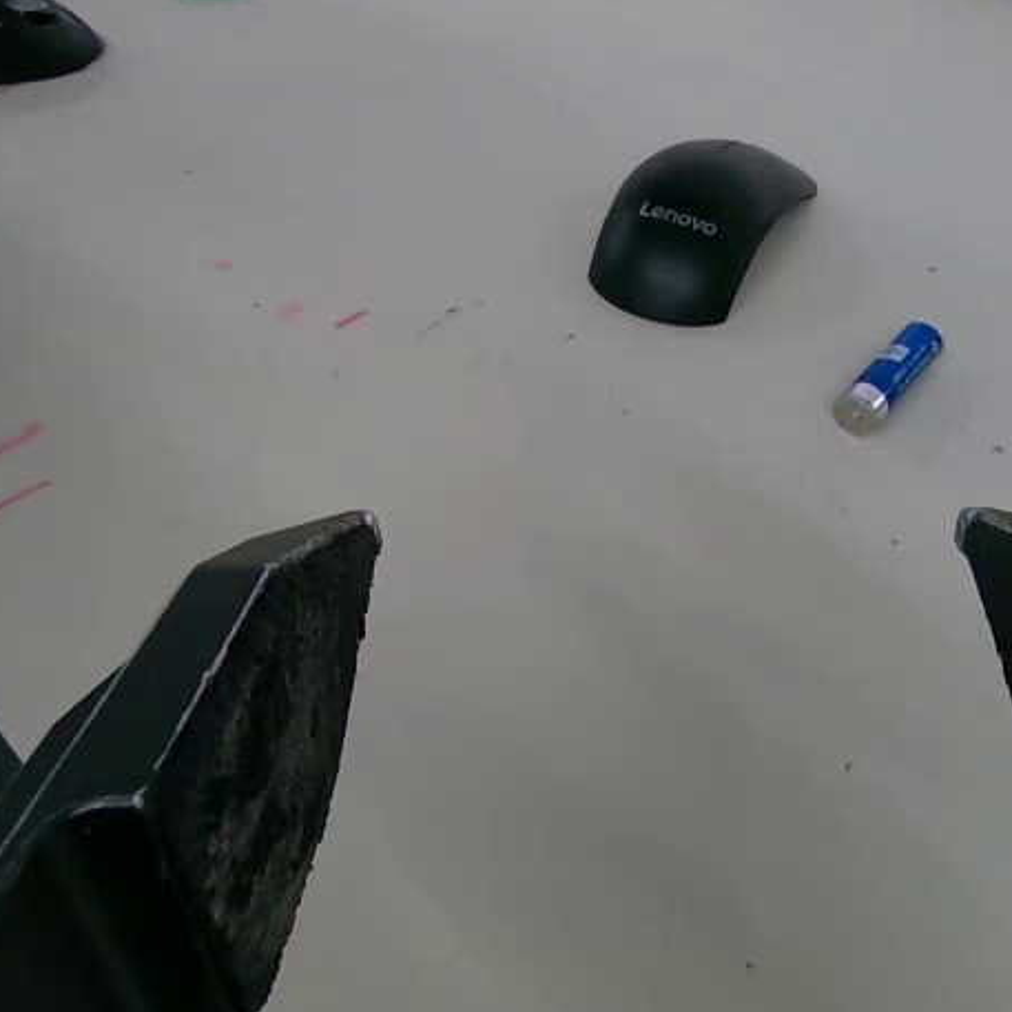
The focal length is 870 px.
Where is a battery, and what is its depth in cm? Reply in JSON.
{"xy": [900, 366], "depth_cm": 24.9}
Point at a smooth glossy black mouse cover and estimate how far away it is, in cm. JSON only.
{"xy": [692, 213], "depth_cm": 26.7}
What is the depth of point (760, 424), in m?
0.243
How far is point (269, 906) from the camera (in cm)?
6.8
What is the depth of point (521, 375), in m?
0.253
